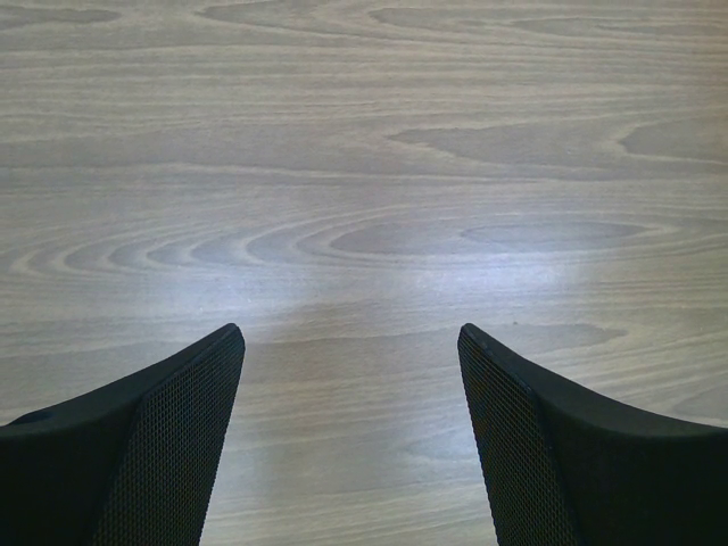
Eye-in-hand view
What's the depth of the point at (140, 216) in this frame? 0.291 m
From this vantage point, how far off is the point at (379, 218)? 0.317 m
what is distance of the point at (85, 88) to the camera 0.291 m
